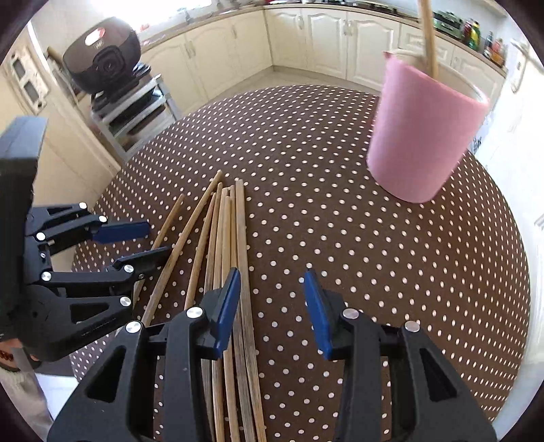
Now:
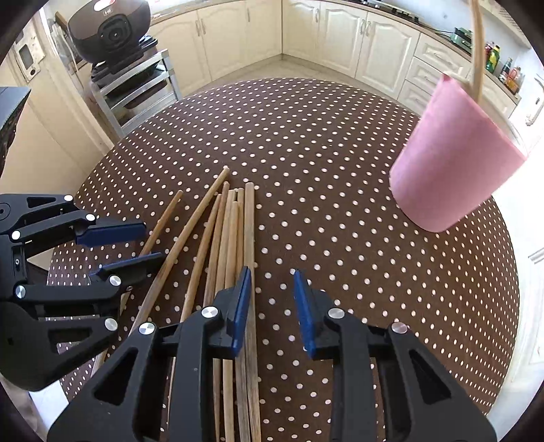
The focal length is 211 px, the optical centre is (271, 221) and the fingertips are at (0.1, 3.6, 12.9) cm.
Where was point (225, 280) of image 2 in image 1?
[222, 265]
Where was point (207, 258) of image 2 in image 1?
[207, 247]
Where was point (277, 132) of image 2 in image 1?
[262, 136]
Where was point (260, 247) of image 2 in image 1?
[251, 232]
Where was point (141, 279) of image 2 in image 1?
[151, 269]
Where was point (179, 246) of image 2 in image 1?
[182, 239]
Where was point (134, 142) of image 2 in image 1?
[140, 161]
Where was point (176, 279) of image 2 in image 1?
[181, 267]
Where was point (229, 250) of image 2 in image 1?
[224, 238]
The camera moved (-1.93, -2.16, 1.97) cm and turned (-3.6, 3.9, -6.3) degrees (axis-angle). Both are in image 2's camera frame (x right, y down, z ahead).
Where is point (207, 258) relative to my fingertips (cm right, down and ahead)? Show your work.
In image 1: (207, 247)
Lens distortion: small
Without the rotation = (207, 247) rotated by (3.6, -3.9, 6.3) degrees = (190, 226)
Shift in y = 226 - 258 = -32 px
Pixels from centre = 226 - 221 = 5 px
Depth = (focal length · move down - pixels from centre · move ahead) / shift = (211 · (-2.16) - 5 · 1.97) / (-32) = (-455.76 - 9.85) / (-32) = -465.61 / (-32) = 14.6 cm
Right of the camera ≈ -4.6 cm
Down from the camera ≈ 2.7 cm
From the fingertips = (right, down, depth) - fingertips = (-4.6, 2.7, 14.6) - (0.1, 3.6, 12.9) = (-4.7, -0.9, 1.7) cm
Between the fingers? no
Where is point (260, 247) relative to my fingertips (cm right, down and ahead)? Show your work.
In image 1: (251, 232)
Lens distortion: small
Without the rotation = (251, 232) rotated by (3.6, -3.9, 6.3) degrees = (236, 216)
Shift in y = 216 - 247 = -31 px
Pixels from centre = 216 - 221 = -5 px
Depth = (focal length · move down - pixels from centre · move ahead) / shift = (211 · (-2.16) - (-5) · 1.97) / (-31) = (-455.76 - (-9.85)) / (-31) = -445.91 / (-31) = 14.4 cm
Right of the camera = (x - centre x) · depth / focal length = (260 - 271) · 14.4 / 211 = -0.8 cm
Down from the camera = (y - centre y) · depth / focal length = (247 - 221) · 14.4 / 211 = 1.8 cm
From the fingertips = (right, down, depth) - fingertips = (-0.8, 1.8, 14.4) - (0.1, 3.6, 12.9) = (-0.9, -1.8, 1.5) cm
Between the fingers? no
